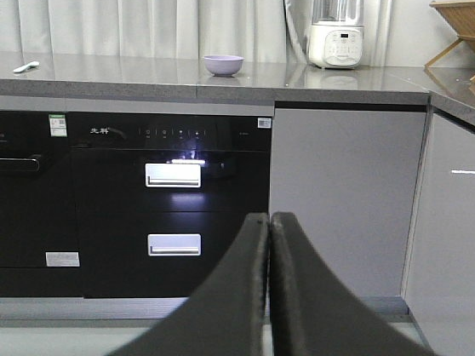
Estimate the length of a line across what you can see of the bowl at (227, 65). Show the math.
True size ≈ 11.6 cm
Endpoints: (204, 65), (241, 65)
Apparent size = 241 - 204 = 37 px
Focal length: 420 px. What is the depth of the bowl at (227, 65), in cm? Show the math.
Depth = focal length * true size / apparent size = 420 * 11.6 / 37 = 131.7 cm
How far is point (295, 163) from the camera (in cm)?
130.0
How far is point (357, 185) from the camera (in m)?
1.335
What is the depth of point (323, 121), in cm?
126.2
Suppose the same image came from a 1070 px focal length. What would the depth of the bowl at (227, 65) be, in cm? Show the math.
Depth = focal length * true size / apparent size = 1070 * 11.6 / 37 = 335.5 cm
